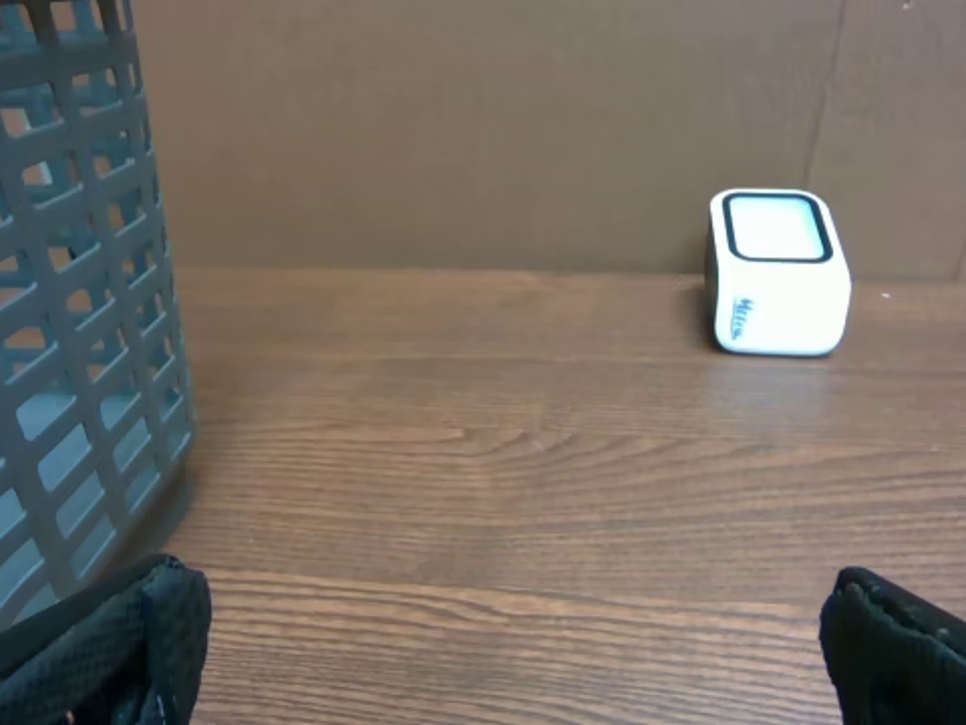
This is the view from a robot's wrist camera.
Operator: The gripper needs to line up with the grey basket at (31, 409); what side-to-side move does that take in millimeters? Format: JSON Count left as positive.
Robot: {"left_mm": 172}
Operator: how far ahead of the gripper tips is the grey basket along its axis
I need it in millimeters. Format: JSON
Robot: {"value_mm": 132}
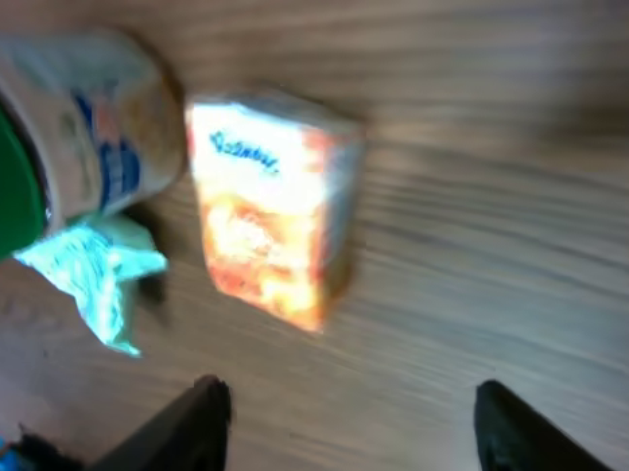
Operator: The gripper needs to line up with the orange packet at (275, 148); what side-to-side move does that take in millimeters? Format: JSON Use signs: + is left.
Robot: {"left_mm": 25}
Operator: how far ahead of the gripper tips is the teal packet at (94, 260) along its axis
I need it in millimeters. Format: JSON
Robot: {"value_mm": 100}
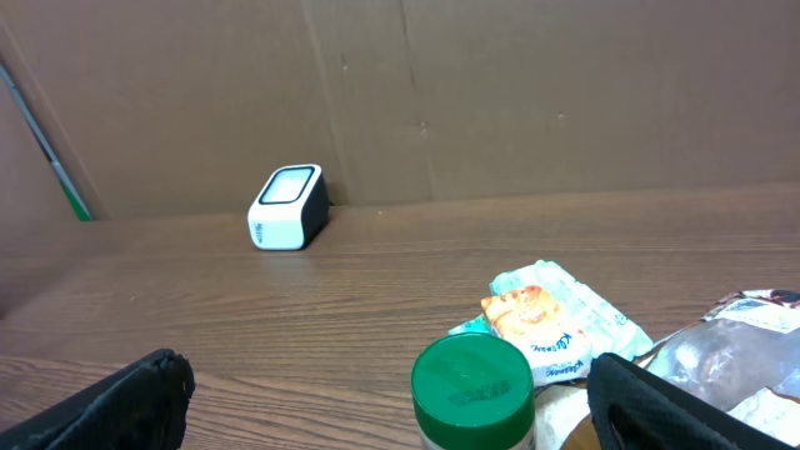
Operator: The gripper needs to line up with the jar; what side-to-side move does that take in millimeters? Format: JSON Count left as positive.
Robot: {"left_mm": -39}
Operator: how far ahead of the gripper tips is the jar along its axis
I need it in millimeters. Format: JSON
Robot: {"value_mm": 93}
